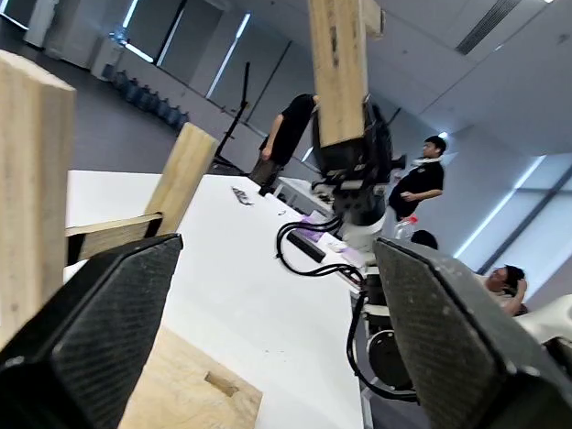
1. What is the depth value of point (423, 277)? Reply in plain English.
The camera is 6.5 cm from point (423, 277).
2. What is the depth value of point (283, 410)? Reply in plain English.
The camera is 33.4 cm from point (283, 410).
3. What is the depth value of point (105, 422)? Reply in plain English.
The camera is 5.8 cm from point (105, 422).
